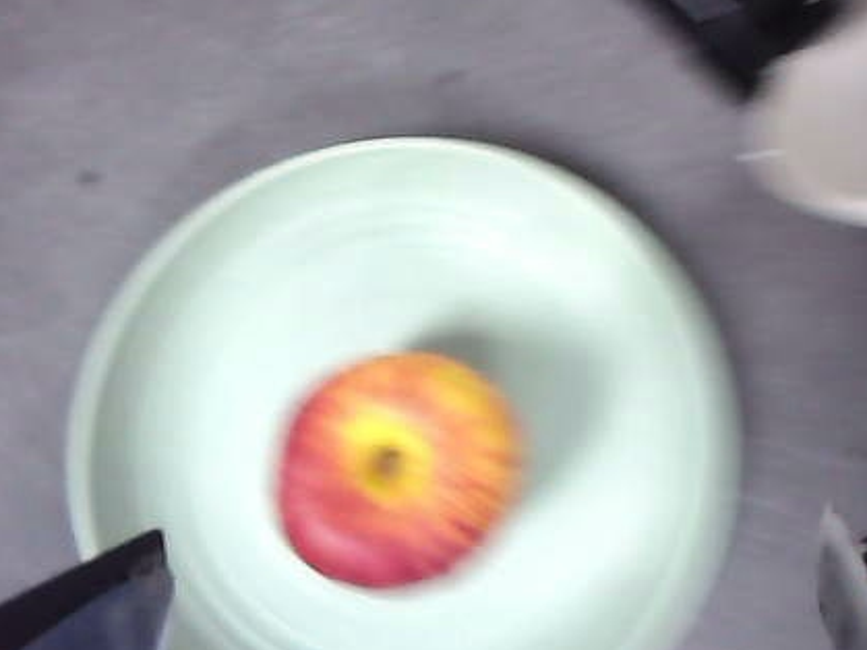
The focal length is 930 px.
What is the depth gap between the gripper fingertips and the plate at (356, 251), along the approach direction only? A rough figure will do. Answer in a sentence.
The gripper's remaining advance to be level with the plate at (356, 251) is 18 cm.
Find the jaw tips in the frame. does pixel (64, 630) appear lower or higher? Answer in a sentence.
Pixel (64, 630) is lower in the frame.
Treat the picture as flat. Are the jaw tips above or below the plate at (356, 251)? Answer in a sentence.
The jaw tips appear below the plate at (356, 251) in the picture.
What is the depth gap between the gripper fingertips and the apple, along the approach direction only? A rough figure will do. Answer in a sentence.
The gripper's remaining advance to be level with the apple is 10 cm.
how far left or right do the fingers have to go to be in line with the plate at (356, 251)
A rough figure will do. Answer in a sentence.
The left-right offset of the plate at (356, 251) with respect to the end effector is 5 cm to the left.
